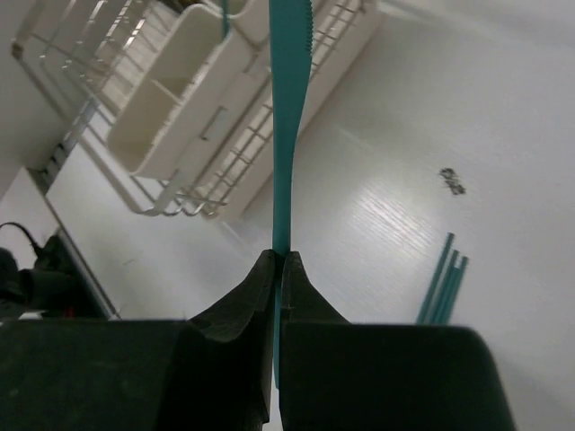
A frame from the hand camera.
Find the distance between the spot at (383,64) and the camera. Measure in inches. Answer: Approx. 14.5 in
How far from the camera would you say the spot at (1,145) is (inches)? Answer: Approx. 24.7 in
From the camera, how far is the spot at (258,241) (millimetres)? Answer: Approx. 401 mm
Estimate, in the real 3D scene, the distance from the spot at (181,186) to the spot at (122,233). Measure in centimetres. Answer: Approx. 27.4 cm
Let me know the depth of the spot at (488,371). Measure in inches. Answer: Approx. 1.2 in
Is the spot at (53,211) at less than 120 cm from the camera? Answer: Yes
